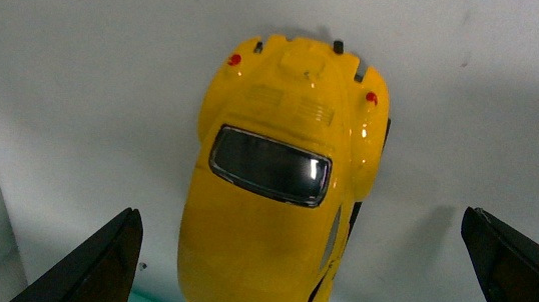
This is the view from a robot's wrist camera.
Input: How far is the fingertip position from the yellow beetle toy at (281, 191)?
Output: approximately 24 mm
